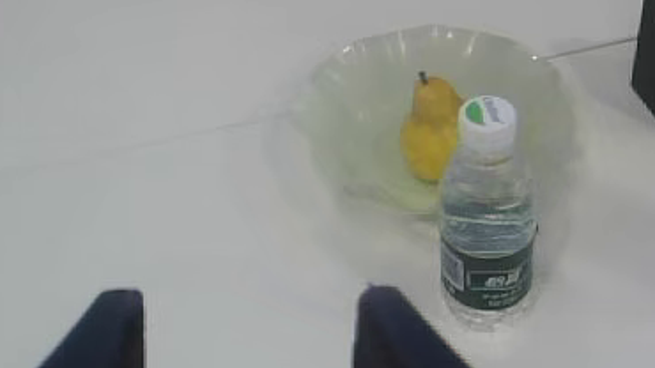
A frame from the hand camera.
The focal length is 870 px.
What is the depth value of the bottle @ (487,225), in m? 0.526 m
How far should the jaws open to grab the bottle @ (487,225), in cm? 5.4 cm
